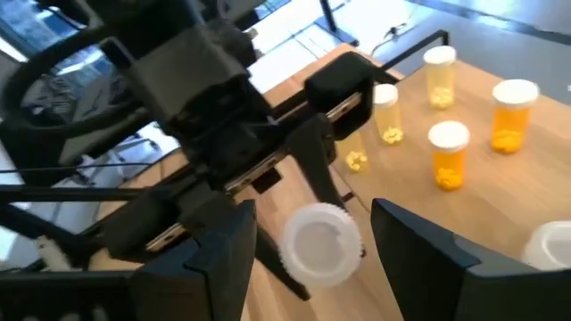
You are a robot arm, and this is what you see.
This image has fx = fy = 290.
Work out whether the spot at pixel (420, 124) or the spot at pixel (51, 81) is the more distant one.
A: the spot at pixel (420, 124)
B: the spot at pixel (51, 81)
B: the spot at pixel (51, 81)
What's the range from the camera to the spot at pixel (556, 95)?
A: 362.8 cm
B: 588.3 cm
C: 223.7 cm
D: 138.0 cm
D: 138.0 cm
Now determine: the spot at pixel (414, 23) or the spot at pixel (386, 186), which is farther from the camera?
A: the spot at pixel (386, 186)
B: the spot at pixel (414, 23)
B: the spot at pixel (414, 23)
